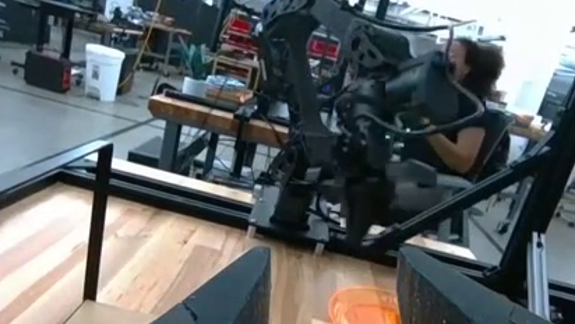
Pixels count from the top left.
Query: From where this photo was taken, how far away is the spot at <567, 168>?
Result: Approximately 66.3 cm
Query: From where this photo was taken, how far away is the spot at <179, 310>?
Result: Approximately 7.0 cm
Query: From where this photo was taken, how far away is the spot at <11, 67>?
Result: Approximately 516.9 cm
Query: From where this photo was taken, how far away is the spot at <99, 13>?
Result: Approximately 463.7 cm
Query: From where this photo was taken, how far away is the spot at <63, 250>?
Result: Approximately 53.3 cm
